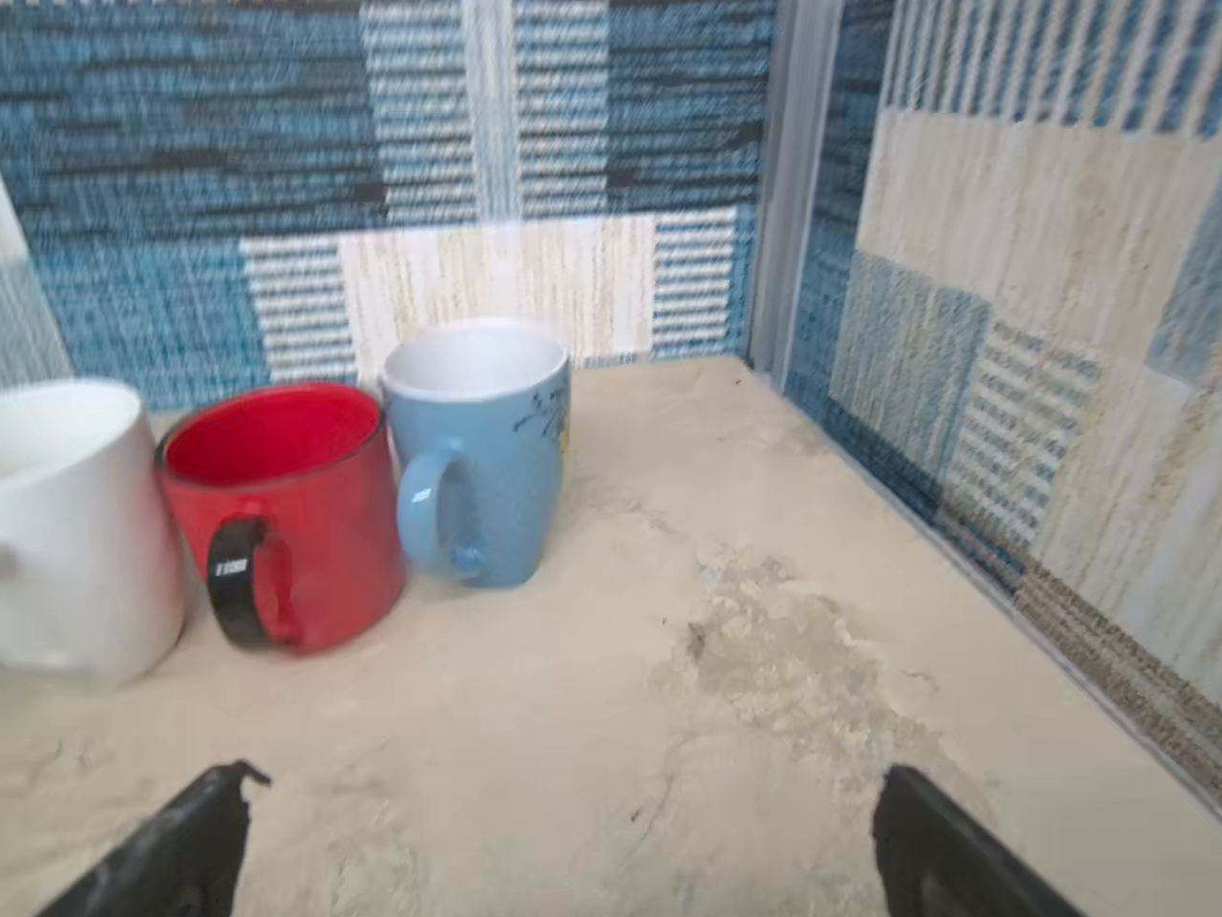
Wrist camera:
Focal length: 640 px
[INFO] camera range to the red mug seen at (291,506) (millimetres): 234
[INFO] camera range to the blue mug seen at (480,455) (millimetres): 255
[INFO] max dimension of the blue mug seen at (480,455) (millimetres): 117
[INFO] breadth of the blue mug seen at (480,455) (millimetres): 71
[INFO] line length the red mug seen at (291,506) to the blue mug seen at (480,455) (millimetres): 72
